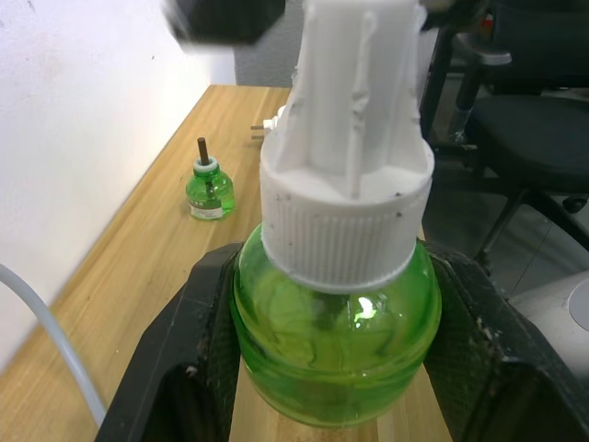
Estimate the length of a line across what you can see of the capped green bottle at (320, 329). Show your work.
Physical size ≈ 3.8 cm
Endpoints: (234, 320), (432, 342)
Size in the image = √((432 − 234)² + (342 − 320)²) = 199 px
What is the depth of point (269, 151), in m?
0.06
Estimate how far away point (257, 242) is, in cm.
7.2
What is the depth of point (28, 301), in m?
0.20
